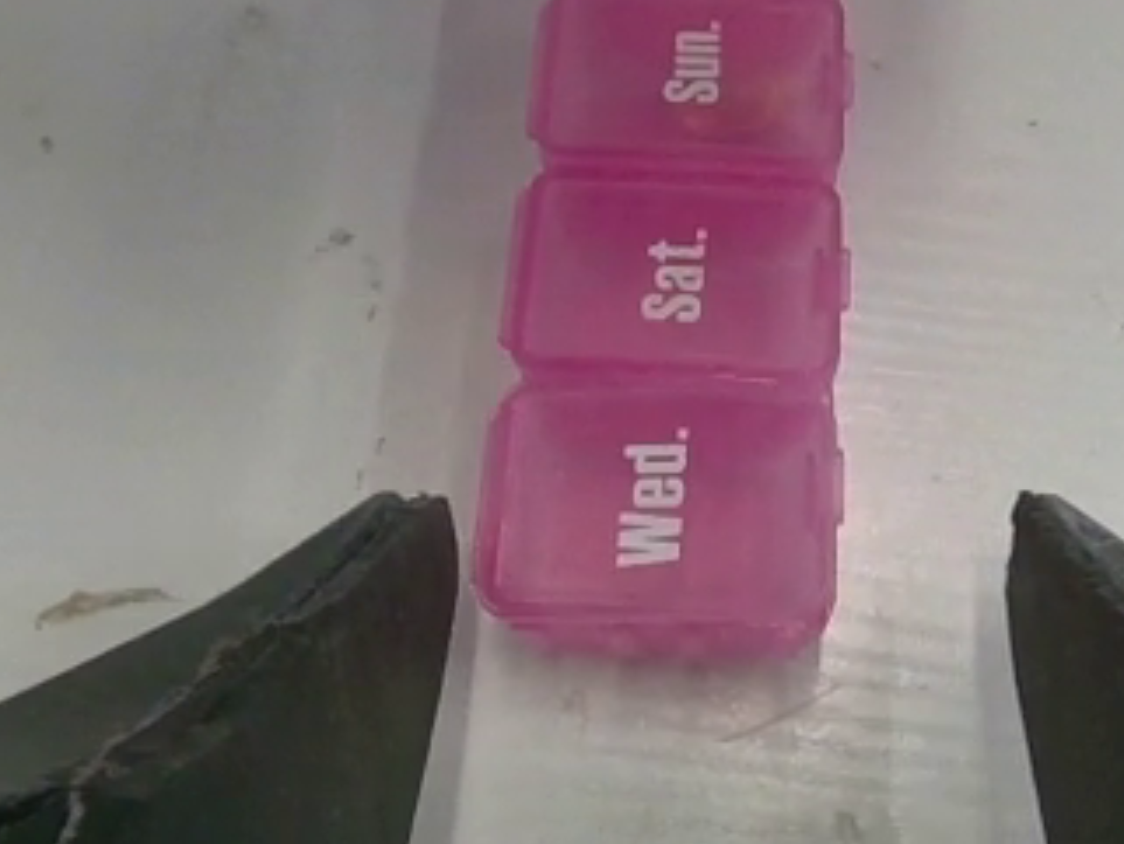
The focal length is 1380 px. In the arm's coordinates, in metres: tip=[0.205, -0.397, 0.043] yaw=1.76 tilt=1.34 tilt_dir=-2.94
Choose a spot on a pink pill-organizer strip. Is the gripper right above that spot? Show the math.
Pink pill-organizer strip: at (663, 474)
Where the gripper would land: (723, 530)
Error right in the picture ≈ -0.007 m
Error up in the picture ≈ 0.005 m
Picture right, in the arm's axes = (cos(yaw), sin(yaw)) = (cos(1.76), sin(1.76)) = (-0.188, 0.982)
Picture up, in the arm's axes = (-sin(yaw), cos(yaw)) = (-0.982, -0.188)
Move = error right · picture right + error up · picture up = -0.007 · (-0.188, 0.982) + 0.005 · (-0.982, -0.188) = (-0.004, -0.008) m
Goal = tip + move = (0.205, -0.397) + (-0.004, -0.008) = (0.201, -0.405) m
Length of the move = √((-0.004)² + (-0.008)²) = 0.009 m
Lined up (within 0.02 m)? 0.009 < 0.02, so yes
